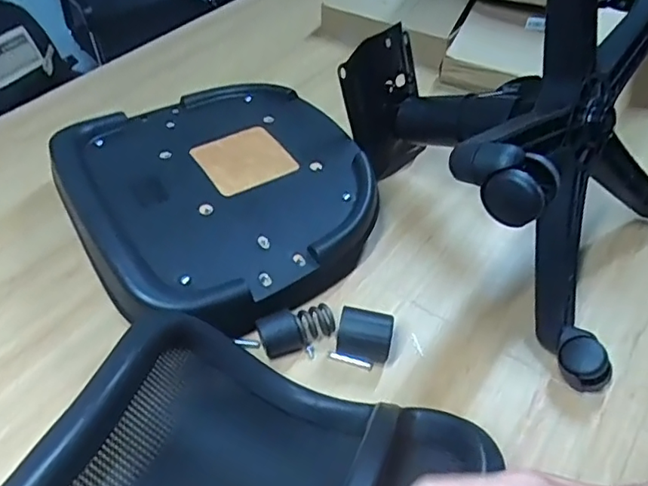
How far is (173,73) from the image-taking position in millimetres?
1252

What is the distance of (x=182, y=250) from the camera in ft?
2.31

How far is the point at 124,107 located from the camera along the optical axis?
121.5cm

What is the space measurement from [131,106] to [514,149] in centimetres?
99.4

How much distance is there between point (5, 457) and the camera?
60.4 cm

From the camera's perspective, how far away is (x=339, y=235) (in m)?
0.74

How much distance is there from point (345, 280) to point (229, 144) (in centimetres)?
27.5

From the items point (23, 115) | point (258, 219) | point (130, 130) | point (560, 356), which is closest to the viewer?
point (560, 356)

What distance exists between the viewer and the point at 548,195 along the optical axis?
0.47 meters

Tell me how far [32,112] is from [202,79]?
0.38 meters

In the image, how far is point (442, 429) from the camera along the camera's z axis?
1.838 ft

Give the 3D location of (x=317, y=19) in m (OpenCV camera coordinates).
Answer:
(-0.013, -0.495, 1.237)

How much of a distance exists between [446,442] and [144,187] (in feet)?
1.67

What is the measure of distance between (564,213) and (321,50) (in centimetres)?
75.8

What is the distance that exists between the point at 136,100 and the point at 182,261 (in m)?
0.68

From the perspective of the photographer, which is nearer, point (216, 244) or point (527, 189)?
point (527, 189)

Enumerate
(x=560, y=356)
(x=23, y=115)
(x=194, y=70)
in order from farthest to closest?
(x=194, y=70) > (x=23, y=115) > (x=560, y=356)

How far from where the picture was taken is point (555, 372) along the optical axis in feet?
2.21

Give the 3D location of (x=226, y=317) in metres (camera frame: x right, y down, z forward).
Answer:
(-0.124, 0.095, 0.711)

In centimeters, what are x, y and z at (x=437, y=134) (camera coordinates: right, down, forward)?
(16.5, -15.7, 81.0)

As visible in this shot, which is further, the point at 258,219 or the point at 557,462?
the point at 258,219

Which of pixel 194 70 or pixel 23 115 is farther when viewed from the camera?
pixel 194 70

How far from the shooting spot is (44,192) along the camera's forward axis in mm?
821
